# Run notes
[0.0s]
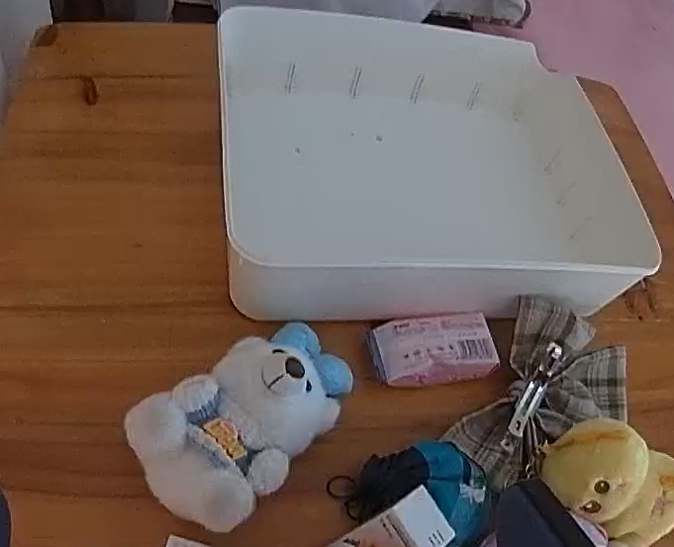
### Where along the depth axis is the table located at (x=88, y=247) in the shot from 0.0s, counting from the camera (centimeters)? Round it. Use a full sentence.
From the look of it, the table located at (x=88, y=247) in the shot from 0.0s is 38cm from the camera.

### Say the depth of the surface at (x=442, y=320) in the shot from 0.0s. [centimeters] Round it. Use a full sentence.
The surface at (x=442, y=320) in the shot from 0.0s has a depth from the camera of 38cm.

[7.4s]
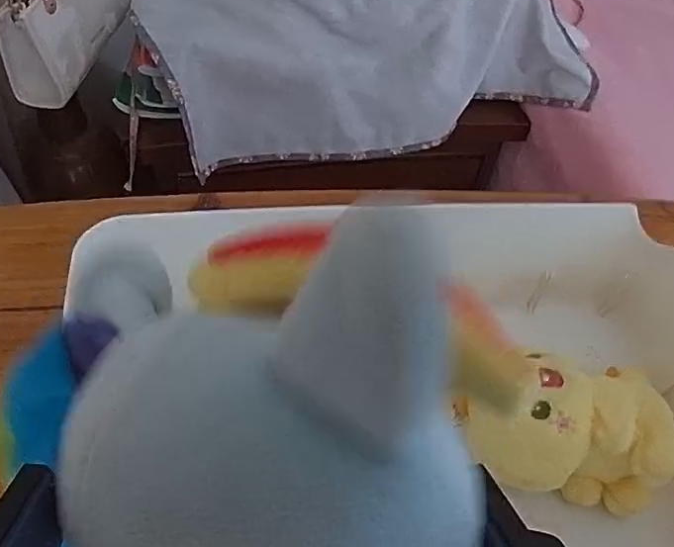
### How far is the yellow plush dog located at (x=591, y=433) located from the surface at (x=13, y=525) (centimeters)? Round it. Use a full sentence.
A string stretched from the yellow plush dog located at (x=591, y=433) to the surface at (x=13, y=525) would measure 25cm.

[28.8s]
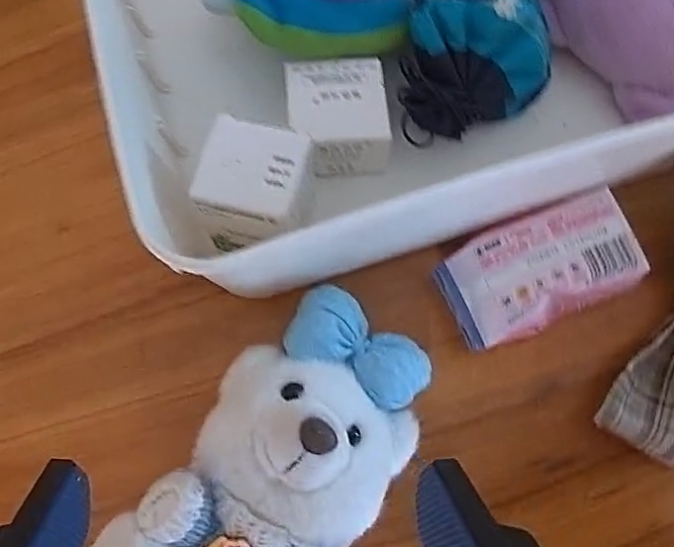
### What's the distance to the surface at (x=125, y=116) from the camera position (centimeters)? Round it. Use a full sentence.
Relative to the camera, the surface at (x=125, y=116) sits at a depth of 19cm.

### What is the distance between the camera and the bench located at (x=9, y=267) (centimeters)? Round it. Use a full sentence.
The z-distance from the camera to the bench located at (x=9, y=267) is 26cm.

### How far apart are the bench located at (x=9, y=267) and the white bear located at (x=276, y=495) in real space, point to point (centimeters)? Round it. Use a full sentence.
A straight line from the bench located at (x=9, y=267) to the white bear located at (x=276, y=495) would be 17cm long.

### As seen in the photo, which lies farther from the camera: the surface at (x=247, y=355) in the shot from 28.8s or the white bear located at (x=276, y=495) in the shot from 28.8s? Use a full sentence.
From the camera's viewpoint, the farther of the surface at (x=247, y=355) in the shot from 28.8s and the white bear located at (x=276, y=495) in the shot from 28.8s is the surface at (x=247, y=355) in the shot from 28.8s.

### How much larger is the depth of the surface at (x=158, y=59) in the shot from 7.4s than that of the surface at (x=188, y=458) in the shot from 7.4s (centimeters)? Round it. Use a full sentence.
The camera's distance to the surface at (x=158, y=59) in the shot from 7.4s is greater than its distance to the surface at (x=188, y=458) in the shot from 7.4s by 51cm.

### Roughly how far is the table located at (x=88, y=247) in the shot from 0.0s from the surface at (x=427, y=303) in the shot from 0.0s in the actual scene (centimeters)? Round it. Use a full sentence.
The Euclidean distance from the table located at (x=88, y=247) in the shot from 0.0s to the surface at (x=427, y=303) in the shot from 0.0s measures 22cm.

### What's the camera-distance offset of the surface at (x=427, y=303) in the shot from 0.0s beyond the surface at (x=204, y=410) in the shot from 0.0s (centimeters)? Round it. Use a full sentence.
The surface at (x=427, y=303) in the shot from 0.0s sits deeper in the scene than the surface at (x=204, y=410) in the shot from 0.0s, by 8cm.

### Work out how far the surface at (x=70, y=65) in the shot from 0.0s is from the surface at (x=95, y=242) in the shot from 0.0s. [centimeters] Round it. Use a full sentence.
The 3D distance between the surface at (x=70, y=65) in the shot from 0.0s and the surface at (x=95, y=242) in the shot from 0.0s comes to 19cm.

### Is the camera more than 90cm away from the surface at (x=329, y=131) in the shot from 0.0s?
no

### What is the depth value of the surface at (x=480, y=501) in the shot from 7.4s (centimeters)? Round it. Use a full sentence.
From where the picture was taken, the surface at (x=480, y=501) in the shot from 7.4s is about 10cm away.

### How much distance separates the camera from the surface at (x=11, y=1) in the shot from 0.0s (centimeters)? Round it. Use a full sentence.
The surface at (x=11, y=1) in the shot from 0.0s has a depth from the camera of 40cm.

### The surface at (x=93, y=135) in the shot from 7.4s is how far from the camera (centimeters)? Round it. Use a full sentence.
From the lens, the surface at (x=93, y=135) in the shot from 7.4s is about 98cm away.

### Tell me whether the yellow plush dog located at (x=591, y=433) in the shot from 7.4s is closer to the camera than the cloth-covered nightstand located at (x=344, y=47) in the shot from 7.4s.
yes

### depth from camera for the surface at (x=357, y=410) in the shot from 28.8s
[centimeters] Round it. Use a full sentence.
The depth of the surface at (x=357, y=410) in the shot from 28.8s is 20cm.

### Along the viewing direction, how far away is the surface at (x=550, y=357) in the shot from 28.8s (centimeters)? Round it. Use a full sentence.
Measured from the camera, the surface at (x=550, y=357) in the shot from 28.8s is 25cm away.

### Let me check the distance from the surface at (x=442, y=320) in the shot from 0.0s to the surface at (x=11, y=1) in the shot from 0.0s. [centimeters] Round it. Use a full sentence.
The 3D distance between the surface at (x=442, y=320) in the shot from 0.0s and the surface at (x=11, y=1) in the shot from 0.0s comes to 41cm.

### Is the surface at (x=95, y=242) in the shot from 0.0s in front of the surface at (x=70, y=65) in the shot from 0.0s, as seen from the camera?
yes

